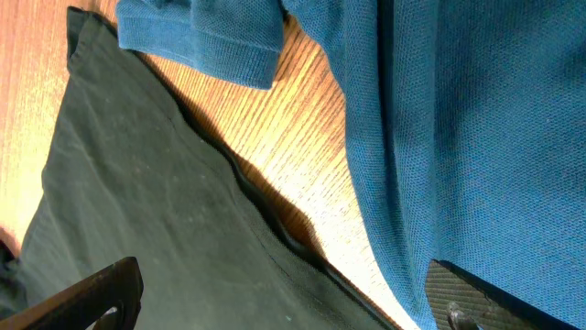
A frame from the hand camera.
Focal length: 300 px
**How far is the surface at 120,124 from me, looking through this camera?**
22.4 centimetres

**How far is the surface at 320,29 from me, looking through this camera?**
12.7 centimetres

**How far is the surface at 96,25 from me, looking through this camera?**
20.8 centimetres

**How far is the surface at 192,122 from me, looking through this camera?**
19.0 centimetres

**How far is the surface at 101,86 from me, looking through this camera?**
22.4 centimetres

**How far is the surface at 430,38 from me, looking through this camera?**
10.2 centimetres

